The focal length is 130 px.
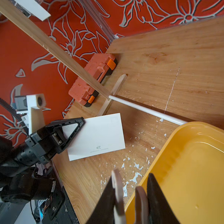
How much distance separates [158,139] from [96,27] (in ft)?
2.485

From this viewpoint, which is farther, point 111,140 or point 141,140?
point 141,140

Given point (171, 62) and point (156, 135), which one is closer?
point (156, 135)

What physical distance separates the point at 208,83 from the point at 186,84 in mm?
55

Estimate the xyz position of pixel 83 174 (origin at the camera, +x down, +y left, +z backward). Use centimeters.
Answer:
(19.9, 9.1, -45.2)

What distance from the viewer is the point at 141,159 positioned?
0.327 metres

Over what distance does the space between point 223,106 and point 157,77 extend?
217mm

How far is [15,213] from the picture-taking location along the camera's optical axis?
639 mm

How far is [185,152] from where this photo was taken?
0.253 m

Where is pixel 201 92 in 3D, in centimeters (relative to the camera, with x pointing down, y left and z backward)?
(-4.6, -22.9, -28.7)

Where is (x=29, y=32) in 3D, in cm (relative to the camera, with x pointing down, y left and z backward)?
(-17.2, 18.4, -32.0)

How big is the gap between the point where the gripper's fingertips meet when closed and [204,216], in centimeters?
21.2

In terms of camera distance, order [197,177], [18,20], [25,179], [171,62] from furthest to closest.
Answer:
[25,179] > [171,62] > [18,20] > [197,177]

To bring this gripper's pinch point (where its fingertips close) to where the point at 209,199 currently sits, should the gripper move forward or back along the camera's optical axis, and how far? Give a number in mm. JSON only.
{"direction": "forward", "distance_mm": 105}

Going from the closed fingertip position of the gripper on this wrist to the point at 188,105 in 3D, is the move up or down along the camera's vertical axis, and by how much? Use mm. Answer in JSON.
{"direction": "up", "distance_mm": 64}

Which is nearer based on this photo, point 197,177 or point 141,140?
point 197,177

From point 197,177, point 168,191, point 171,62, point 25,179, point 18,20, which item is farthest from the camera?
point 25,179

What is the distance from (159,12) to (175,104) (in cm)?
41.6

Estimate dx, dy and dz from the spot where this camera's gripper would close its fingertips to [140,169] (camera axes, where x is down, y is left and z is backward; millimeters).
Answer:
(90, -58, -222)

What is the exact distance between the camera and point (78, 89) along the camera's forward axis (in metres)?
0.659

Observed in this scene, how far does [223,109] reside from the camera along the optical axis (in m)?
0.239

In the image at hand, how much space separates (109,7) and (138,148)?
26.82 inches

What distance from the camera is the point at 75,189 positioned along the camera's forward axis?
0.447 metres

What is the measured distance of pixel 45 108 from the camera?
75.7 centimetres

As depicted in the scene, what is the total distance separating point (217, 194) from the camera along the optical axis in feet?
0.635

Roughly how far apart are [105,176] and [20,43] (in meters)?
0.656

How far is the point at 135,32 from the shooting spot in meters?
0.686
